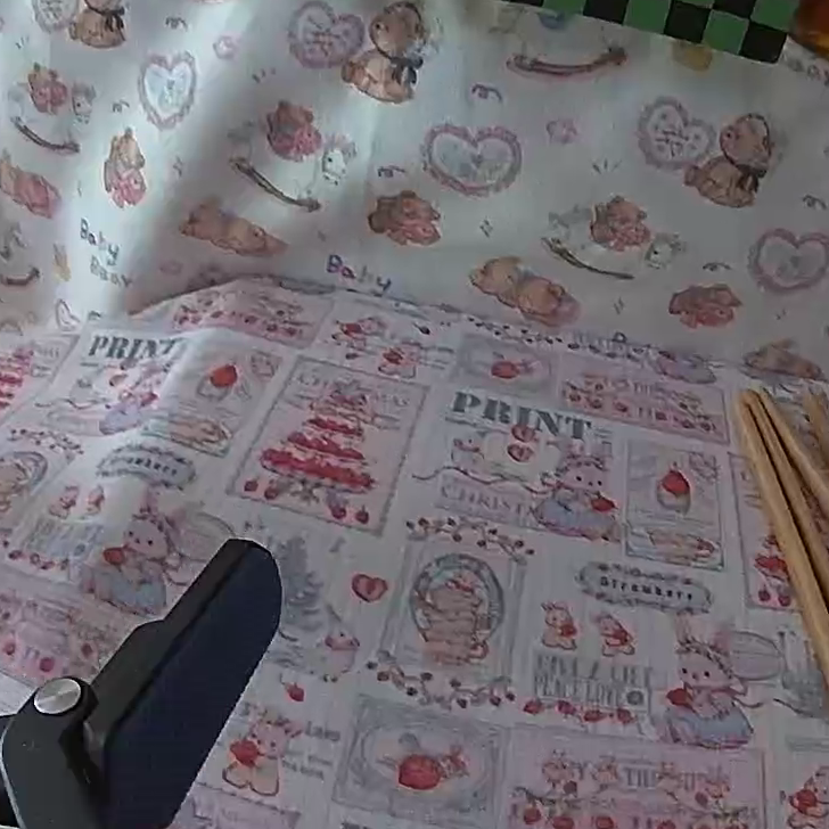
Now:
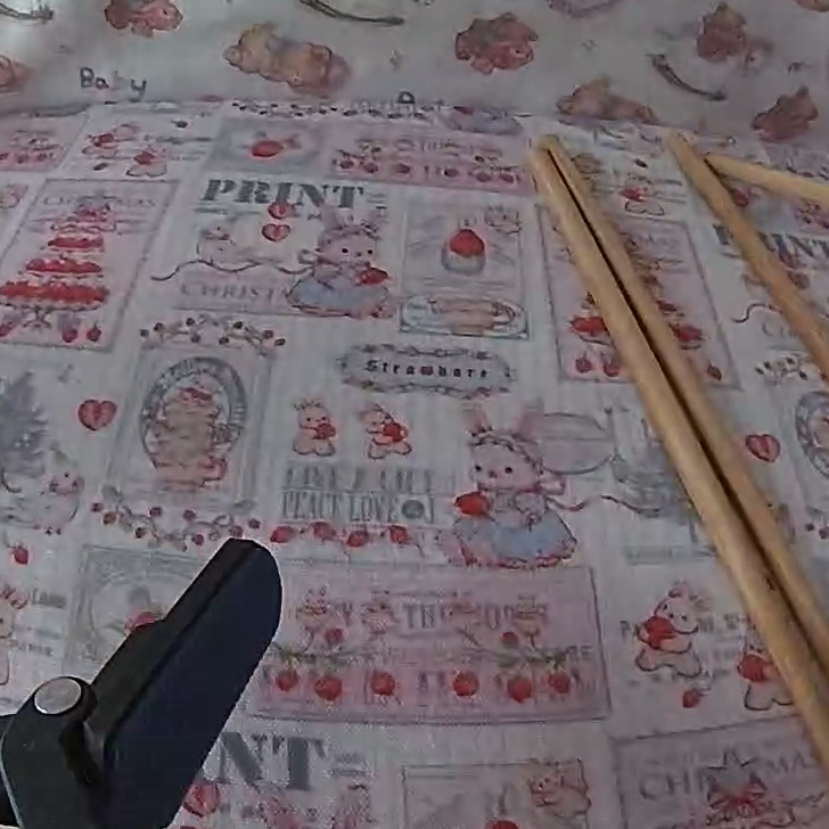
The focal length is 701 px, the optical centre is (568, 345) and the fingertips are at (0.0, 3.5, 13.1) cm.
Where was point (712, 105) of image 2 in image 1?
out of view
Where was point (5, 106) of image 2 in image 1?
[249, 268]
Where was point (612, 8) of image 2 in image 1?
[806, 288]
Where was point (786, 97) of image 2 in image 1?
out of view
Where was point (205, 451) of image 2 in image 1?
[469, 633]
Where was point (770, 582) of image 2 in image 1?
out of view
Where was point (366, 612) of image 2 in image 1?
[596, 771]
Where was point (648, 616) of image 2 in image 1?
[799, 789]
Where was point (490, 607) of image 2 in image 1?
[688, 774]
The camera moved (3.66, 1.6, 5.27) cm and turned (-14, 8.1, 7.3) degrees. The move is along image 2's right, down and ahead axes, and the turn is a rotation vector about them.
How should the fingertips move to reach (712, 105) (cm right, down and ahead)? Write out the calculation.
Match in image 1: out of view, so can't triangulate
Depth by eye ≈ 27.6 cm
Right of the camera ≈ 6.0 cm
Down from the camera ≈ -10.0 cm
From the fingertips = (right, down, depth) - fingertips = (6.0, -10.0, 27.6) - (0.0, 3.5, 13.1) = (6.0, -13.5, 14.5) cm
Would the fingertips close on that exact spot? no
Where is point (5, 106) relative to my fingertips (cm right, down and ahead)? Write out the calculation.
Match in image 1: (249, 268)
Lens distortion: too large to triangulate
Depth by eye ≈ 19.9 cm
Right of the camera ≈ -22.4 cm
Down from the camera ≈ -9.5 cm
From the fingertips = (right, down, depth) - fingertips = (-22.4, -9.5, 19.9) - (0.0, 3.5, 13.1) = (-22.4, -13.0, 6.8) cm
Would the fingertips close on that exact spot? no
